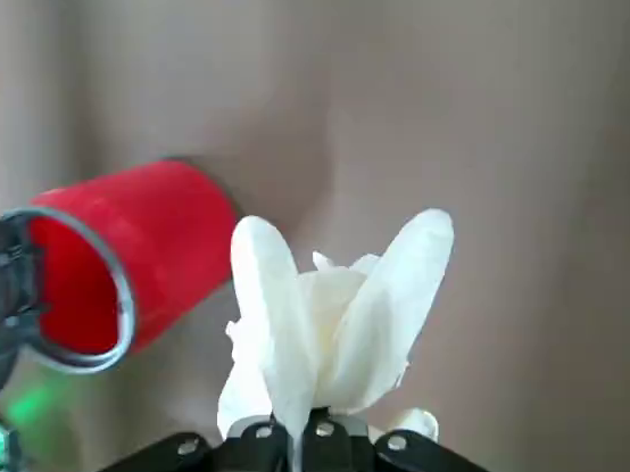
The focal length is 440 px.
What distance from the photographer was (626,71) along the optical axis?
1.281ft

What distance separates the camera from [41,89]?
59.2 cm

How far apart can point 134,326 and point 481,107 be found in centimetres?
39.1

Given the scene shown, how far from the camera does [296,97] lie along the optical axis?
491mm

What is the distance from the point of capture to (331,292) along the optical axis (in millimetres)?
154

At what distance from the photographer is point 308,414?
13.3 centimetres

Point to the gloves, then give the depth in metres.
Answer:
[331, 325], 0.146 metres

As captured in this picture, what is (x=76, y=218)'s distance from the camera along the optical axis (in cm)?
37.7

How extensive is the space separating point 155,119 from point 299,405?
504 millimetres

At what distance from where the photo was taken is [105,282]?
0.502 metres

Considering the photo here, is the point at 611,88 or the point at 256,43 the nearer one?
the point at 611,88

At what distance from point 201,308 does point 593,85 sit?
53.6cm

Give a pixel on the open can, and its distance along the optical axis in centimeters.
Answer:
(116, 262), 37.9 centimeters

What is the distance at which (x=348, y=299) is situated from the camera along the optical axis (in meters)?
0.152

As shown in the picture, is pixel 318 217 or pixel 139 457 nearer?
pixel 139 457

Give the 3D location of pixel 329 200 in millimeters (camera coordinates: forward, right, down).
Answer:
(518, 17, -41)

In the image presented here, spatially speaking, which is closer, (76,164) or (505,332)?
(505,332)

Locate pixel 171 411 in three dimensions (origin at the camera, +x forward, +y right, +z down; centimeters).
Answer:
(71.1, -23.0, 28.1)

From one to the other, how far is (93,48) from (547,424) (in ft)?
2.368
